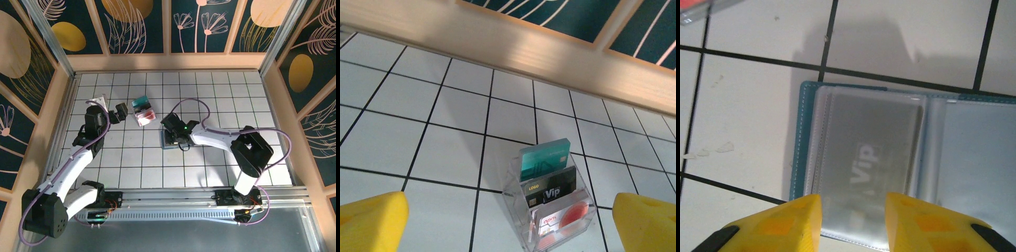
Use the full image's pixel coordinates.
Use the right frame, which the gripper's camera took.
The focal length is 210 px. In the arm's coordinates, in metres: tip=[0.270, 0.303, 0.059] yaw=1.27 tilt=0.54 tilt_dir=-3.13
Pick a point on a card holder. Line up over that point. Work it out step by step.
Card holder: at (905, 163)
Spot straight below the gripper: (862, 186)
Offset right in the picture ≈ 0.027 m
Offset up in the picture ≈ 0.015 m
Picture right, in the arm's axes = (cos(yaw), sin(yaw)) = (cos(1.27), sin(1.27)) = (0.296, 0.955)
Picture up, in the arm's axes = (-sin(yaw), cos(yaw)) = (-0.955, 0.296)
Move = offset right * picture right + offset up * picture up = 0.027 * (0.296, 0.955) + 0.015 * (-0.955, 0.296) = (-0.006, 0.030) m
Target = tip + move = (0.270, 0.303) + (-0.006, 0.030) = (0.264, 0.333) m
Length of the move = sqrt((-0.006)^2 + 0.030^2) = 0.031 m
Lined up to begin with (within 0.02 m)? 0.031 >= 0.02, so no
